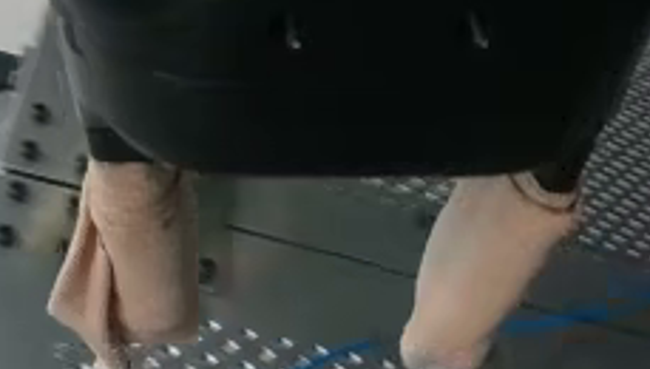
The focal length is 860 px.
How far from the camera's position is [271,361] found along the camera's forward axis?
434 millimetres

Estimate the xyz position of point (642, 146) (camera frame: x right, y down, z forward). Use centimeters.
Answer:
(25.3, -2.9, 71.6)

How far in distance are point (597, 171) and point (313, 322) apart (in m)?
0.304

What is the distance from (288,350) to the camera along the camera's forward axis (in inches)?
17.43

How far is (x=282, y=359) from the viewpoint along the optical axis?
437 millimetres

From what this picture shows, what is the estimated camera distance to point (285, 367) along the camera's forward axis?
43.5 centimetres

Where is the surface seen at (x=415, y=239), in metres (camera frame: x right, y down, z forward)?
(0.056, 0.034, 0.537)

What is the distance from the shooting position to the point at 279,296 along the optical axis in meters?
0.464

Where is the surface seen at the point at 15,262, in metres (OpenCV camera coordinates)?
(-0.151, 0.038, 0.411)

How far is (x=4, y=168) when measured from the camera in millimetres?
444

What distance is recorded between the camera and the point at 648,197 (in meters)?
0.673

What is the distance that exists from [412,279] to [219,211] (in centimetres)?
12.3

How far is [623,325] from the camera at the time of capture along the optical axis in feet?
1.854

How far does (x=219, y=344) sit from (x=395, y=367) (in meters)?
0.101

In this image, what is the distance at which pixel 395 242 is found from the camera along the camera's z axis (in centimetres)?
52.9
